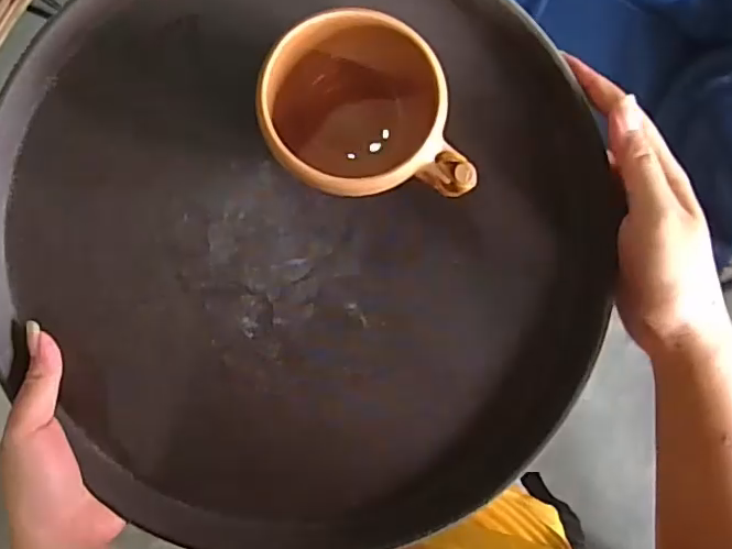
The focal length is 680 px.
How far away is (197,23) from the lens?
1.116ft

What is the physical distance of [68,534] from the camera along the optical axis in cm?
31.9

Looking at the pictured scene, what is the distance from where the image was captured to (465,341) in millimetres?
347

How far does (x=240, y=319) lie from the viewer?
0.35 m

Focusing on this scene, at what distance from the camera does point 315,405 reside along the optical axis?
0.35m

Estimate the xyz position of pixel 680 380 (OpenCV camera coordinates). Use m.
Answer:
(0.164, 0.052, 0.320)

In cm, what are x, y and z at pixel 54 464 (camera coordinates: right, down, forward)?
(-16.3, 10.0, 31.9)

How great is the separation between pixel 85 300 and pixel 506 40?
0.880 ft

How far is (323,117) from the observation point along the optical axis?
32.4cm

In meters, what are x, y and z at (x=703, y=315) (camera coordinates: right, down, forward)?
(0.164, 0.018, 0.298)

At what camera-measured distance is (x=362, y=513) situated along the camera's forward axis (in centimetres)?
35.1

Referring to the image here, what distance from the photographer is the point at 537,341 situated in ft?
1.13

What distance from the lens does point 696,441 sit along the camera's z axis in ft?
1.05
